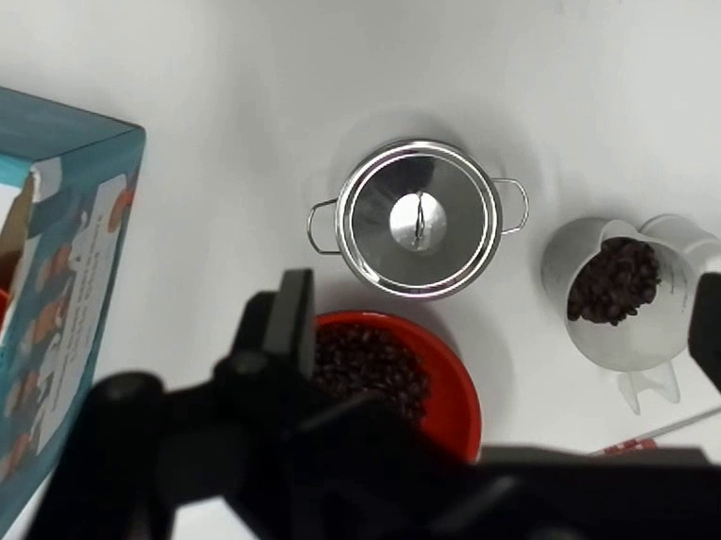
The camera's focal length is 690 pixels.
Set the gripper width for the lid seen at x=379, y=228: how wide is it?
9.6 cm.
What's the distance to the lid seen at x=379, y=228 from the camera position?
42.7 cm.
